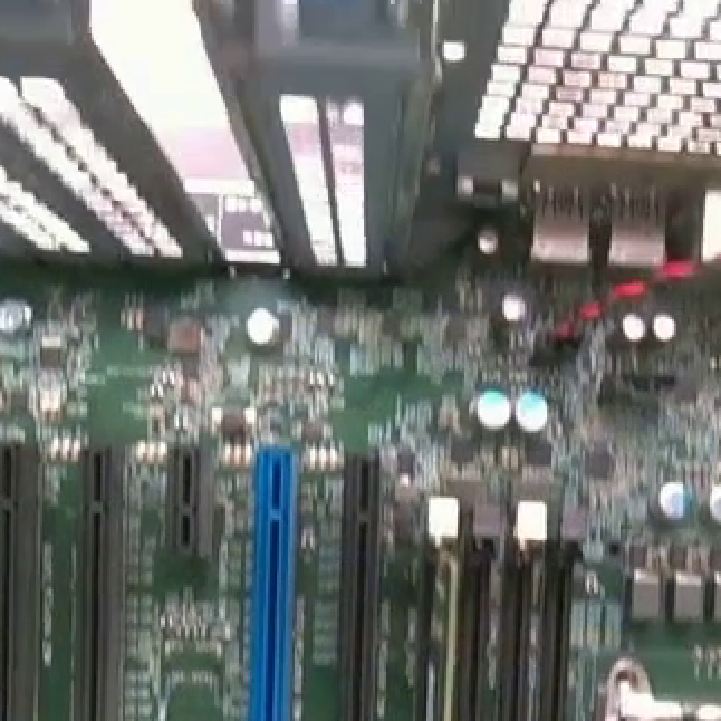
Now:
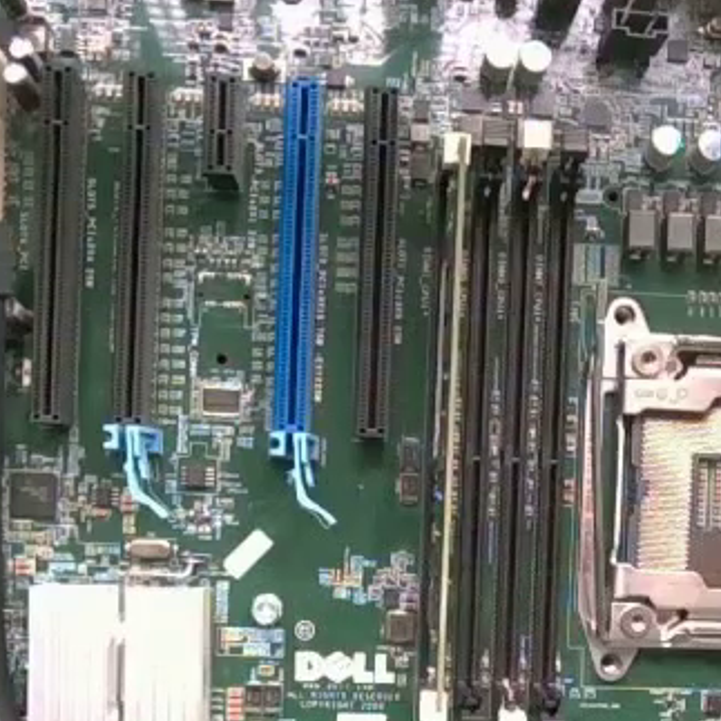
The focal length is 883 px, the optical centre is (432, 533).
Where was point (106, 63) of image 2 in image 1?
[61, 421]
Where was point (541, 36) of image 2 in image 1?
[537, 378]
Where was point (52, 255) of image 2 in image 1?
[4, 649]
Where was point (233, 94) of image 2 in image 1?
[198, 469]
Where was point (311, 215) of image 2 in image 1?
[285, 596]
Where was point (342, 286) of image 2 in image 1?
[320, 657]
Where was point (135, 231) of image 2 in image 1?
[94, 612]
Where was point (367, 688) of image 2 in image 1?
out of view
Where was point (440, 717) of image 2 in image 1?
out of view
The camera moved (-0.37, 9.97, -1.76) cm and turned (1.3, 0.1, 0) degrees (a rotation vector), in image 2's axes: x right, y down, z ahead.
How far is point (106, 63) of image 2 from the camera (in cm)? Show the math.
Match in image 1: (61, 421)
Lens distortion: small
Without the rotation = (61, 421) rotated by (-1.3, -0.1, 0) degrees = (60, 441)
Shift in y = 441 - 63 = 378 px
Pixels from centre = 441 - 533 = -92 px
Depth = (focal length * move down - pixels from centre * move ahead) / shift = (883 * 9.97 - (-92) * (-1.76)) / 378 = (8803.51 - 161.92) / 378 = 8641.59 / 378 = 22.9 cm
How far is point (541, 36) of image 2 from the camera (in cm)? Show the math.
Match in image 1: (537, 378)
Lens distortion: small
Without the rotation = (537, 378) rotated by (-1.3, -0.1, 0) degrees = (535, 399)
Shift in y = 399 - 36 = 363 px
Pixels from centre = 399 - 533 = -134 px
Depth = (focal length * move down - pixels from centre * move ahead) / shift = (883 * 9.97 - (-134) * (-1.76)) / 363 = (8803.51 - 235.84) / 363 = 8567.67 / 363 = 23.6 cm
